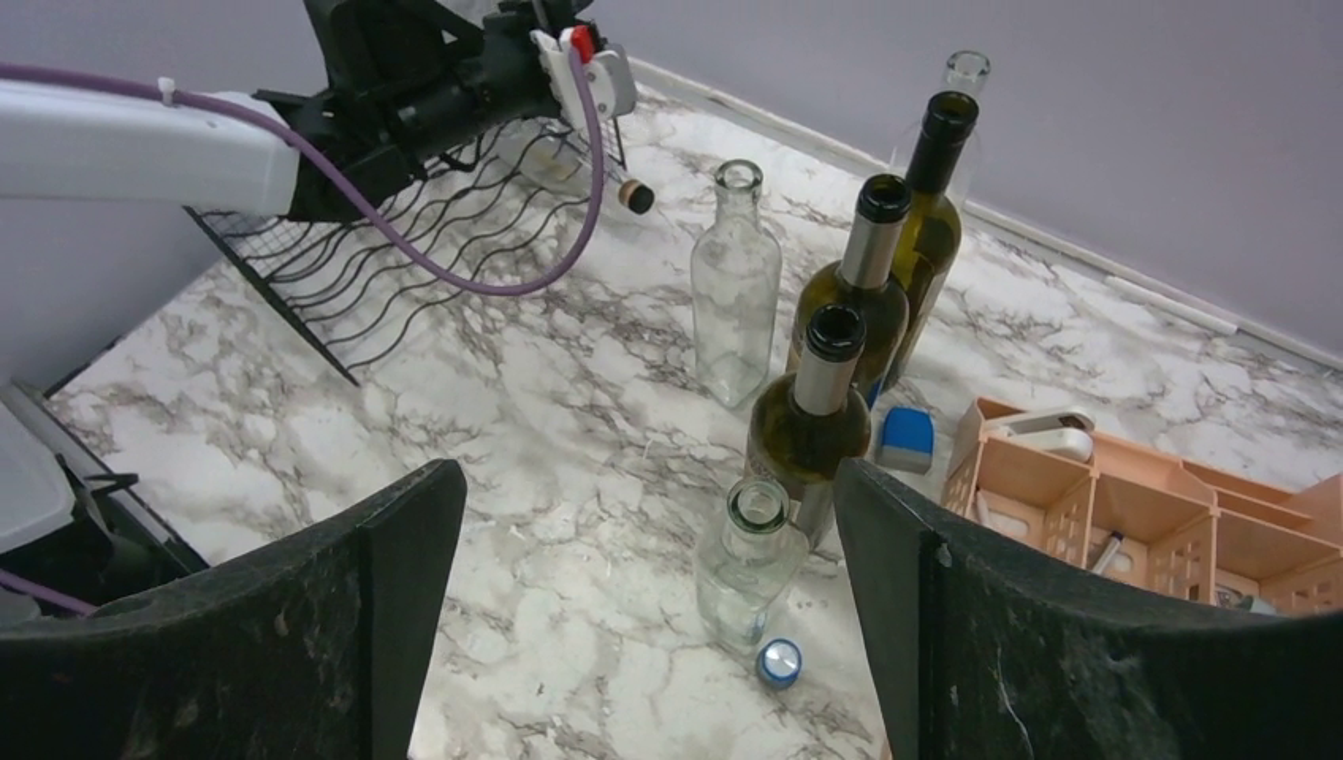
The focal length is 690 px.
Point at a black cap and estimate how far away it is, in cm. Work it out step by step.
Pixel: (836, 333)
Opposite edges: (806, 333), (863, 333)
Span in pixels = 863 - 806 = 57 px
True span ~ 2.7 cm
Depth = focal length * true span / span in pixels = 690 * 2.7 / 57 = 32.7 cm
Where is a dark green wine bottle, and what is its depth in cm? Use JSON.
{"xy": [930, 236], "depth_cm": 46.3}
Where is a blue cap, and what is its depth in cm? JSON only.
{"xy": [781, 656], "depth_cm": 47.0}
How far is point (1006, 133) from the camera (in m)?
0.670
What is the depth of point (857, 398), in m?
0.404
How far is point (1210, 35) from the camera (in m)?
0.511
